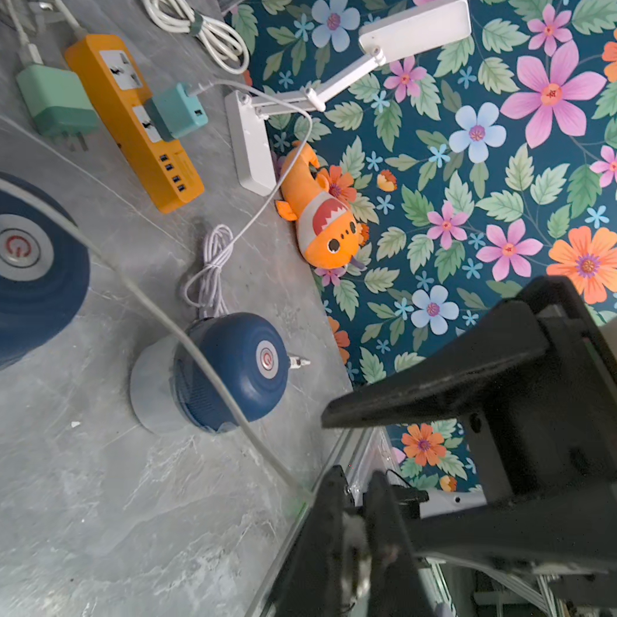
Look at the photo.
- the plug near (56, 98) lateral side vs the fingertips: left
- forward reach from fingertips to the plug near (56, 98): 0.273 m
